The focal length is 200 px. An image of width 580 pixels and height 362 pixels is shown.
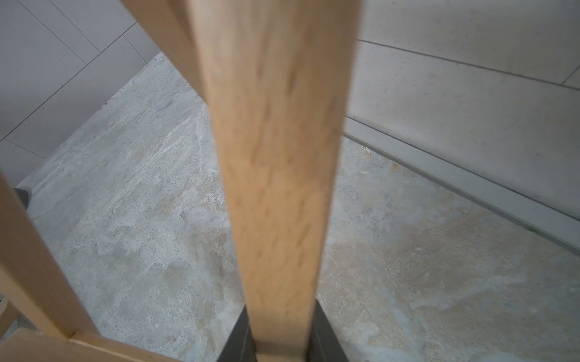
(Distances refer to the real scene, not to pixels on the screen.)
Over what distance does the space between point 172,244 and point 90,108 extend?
48.0 cm

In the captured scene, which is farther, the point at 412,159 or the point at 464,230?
the point at 412,159

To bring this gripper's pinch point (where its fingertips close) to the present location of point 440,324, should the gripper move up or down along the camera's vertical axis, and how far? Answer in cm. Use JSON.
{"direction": "down", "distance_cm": 4.1}

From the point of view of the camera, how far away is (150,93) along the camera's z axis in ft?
1.365

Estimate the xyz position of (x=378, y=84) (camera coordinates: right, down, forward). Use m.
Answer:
(0.096, -0.097, 0.203)

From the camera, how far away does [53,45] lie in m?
0.429

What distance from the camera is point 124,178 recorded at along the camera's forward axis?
0.325m

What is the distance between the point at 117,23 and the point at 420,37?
0.646m

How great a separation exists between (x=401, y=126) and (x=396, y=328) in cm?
17.7

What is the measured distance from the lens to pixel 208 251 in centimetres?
22.9

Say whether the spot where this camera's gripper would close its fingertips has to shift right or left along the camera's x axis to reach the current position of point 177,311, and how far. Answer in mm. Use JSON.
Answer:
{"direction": "left", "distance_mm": 110}

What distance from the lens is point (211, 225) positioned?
24.1 cm

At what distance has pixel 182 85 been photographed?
39.5cm

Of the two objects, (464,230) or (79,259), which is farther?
(79,259)

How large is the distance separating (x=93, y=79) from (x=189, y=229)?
50.1 cm

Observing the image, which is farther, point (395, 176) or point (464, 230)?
point (395, 176)

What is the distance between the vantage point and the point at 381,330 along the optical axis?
15.7 cm

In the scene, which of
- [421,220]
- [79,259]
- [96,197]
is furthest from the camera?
[96,197]

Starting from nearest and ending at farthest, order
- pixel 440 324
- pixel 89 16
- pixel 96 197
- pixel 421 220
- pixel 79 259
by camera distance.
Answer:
pixel 440 324 < pixel 421 220 < pixel 79 259 < pixel 96 197 < pixel 89 16

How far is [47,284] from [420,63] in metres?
0.261

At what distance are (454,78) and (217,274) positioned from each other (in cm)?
26.3

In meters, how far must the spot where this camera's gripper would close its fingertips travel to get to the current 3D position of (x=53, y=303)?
0.099

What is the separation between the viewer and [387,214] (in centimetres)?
18.9

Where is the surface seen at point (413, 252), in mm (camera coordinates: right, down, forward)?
(111, 50, 171)

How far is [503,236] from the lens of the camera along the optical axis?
0.159m

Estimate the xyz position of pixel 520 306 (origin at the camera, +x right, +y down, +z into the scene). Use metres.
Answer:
(0.166, 0.076, 0.140)

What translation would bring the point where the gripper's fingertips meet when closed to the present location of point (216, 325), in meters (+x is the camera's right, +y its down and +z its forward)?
(-0.064, 0.070, 0.098)
